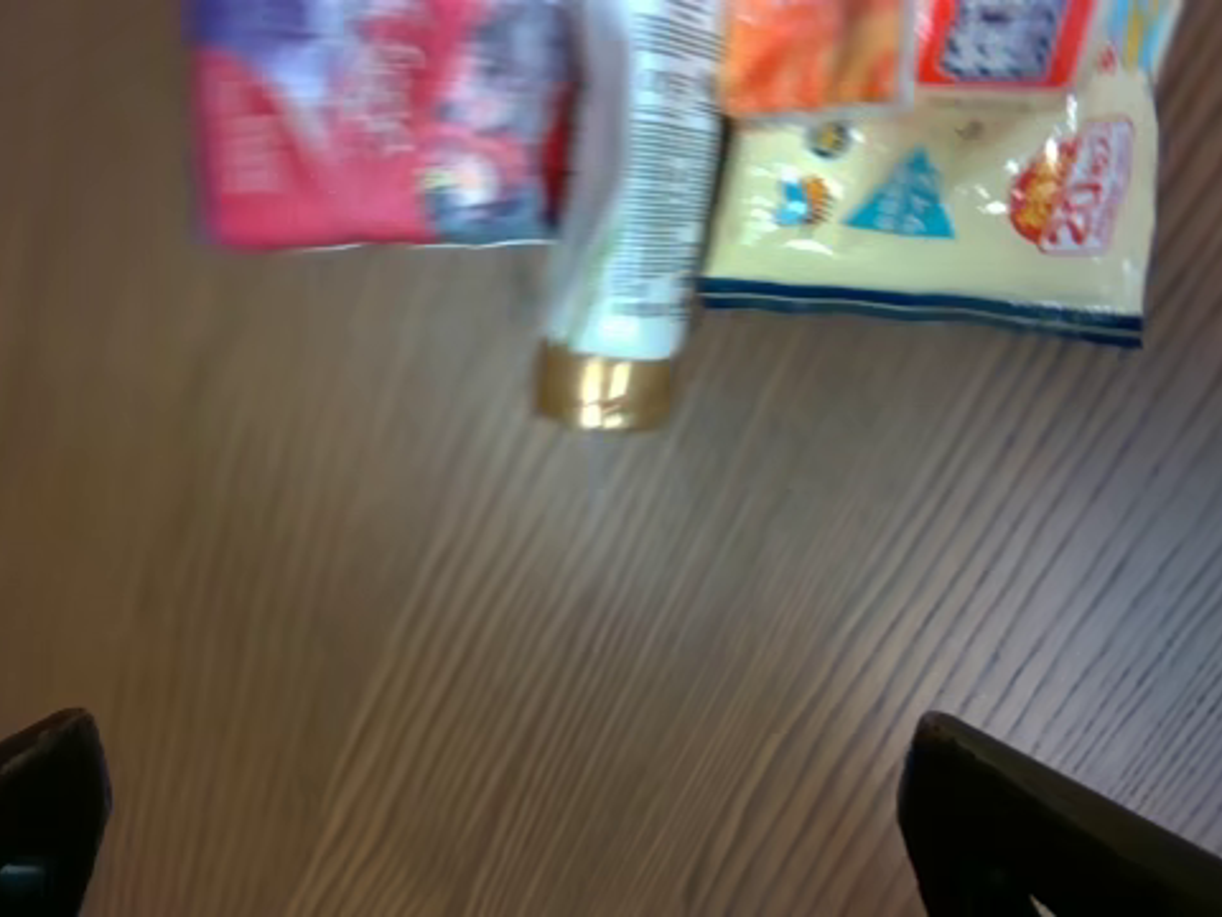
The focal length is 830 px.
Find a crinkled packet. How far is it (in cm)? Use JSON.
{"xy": [945, 212], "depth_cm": 25.4}
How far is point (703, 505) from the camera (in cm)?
31.9
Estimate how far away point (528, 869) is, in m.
0.380
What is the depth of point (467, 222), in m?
0.261
